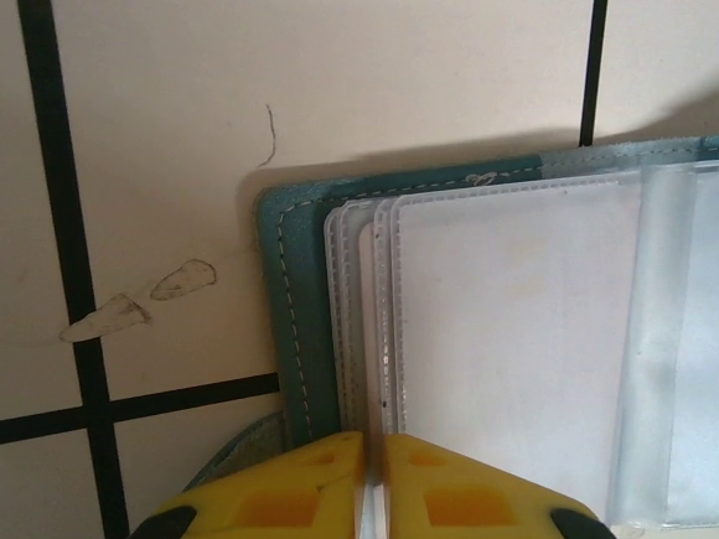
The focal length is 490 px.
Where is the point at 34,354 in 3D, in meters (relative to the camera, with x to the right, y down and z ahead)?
(-0.049, 0.013, 0.074)

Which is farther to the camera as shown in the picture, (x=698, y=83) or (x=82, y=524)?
(x=698, y=83)

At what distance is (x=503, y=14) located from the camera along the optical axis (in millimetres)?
92

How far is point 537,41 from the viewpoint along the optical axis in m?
0.096

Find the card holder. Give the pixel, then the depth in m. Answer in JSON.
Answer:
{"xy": [294, 312], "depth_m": 0.086}

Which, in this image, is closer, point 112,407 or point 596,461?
point 112,407

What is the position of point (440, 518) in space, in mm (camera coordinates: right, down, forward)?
(12, 36, 69)

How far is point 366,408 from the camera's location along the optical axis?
92 mm

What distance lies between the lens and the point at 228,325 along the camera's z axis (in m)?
0.084

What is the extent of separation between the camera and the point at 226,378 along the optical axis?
0.283 ft

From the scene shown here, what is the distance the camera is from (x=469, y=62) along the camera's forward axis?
91mm

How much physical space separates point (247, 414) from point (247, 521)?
0.078ft

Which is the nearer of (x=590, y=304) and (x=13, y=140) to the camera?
(x=13, y=140)

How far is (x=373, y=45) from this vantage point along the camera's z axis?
0.274 feet

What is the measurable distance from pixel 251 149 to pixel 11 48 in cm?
3.3

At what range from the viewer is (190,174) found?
77 mm

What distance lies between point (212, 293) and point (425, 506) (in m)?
0.047

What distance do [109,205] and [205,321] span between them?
2.3cm
